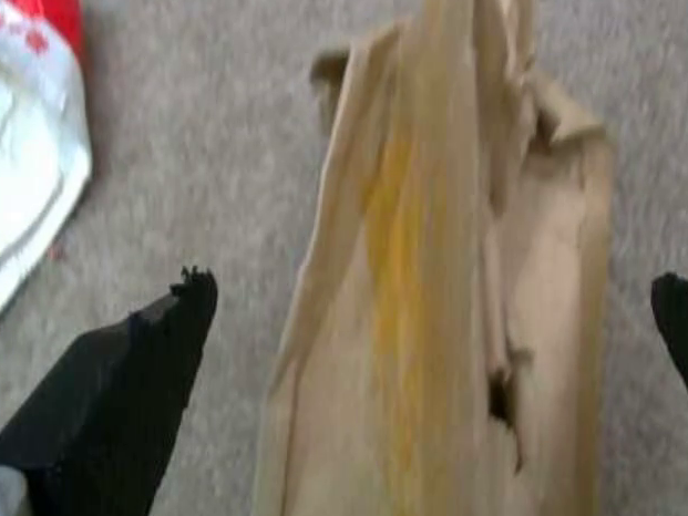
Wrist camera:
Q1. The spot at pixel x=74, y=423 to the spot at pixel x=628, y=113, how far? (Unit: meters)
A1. The spot at pixel x=74, y=423 and the spot at pixel x=628, y=113 sit about 0.179 meters from each other.

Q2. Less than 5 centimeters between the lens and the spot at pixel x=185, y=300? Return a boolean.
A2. false

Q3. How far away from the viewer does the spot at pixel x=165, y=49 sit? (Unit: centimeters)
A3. The estimated depth of the spot at pixel x=165, y=49 from the camera is 23.0 centimeters.

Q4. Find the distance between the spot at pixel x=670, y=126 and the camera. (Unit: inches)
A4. From where the picture was taken, the spot at pixel x=670, y=126 is about 6.9 inches away.

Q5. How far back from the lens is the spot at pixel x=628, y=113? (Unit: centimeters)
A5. The estimated depth of the spot at pixel x=628, y=113 from the camera is 18.1 centimeters.

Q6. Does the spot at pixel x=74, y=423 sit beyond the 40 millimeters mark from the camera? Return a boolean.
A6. true

